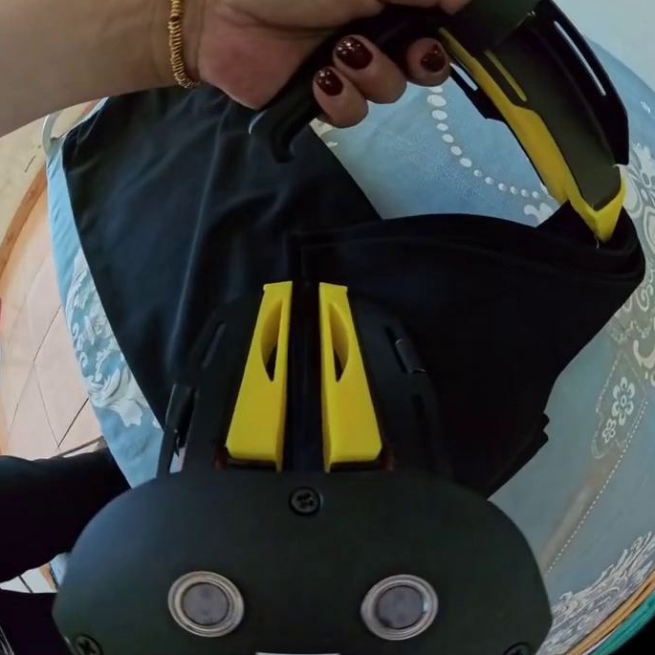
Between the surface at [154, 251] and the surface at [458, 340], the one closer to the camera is the surface at [458, 340].
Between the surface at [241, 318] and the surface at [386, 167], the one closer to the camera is the surface at [241, 318].
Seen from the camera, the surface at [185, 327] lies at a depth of 155 millimetres.
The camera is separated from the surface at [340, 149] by 160 millimetres.
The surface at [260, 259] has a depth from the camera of 152 millimetres.
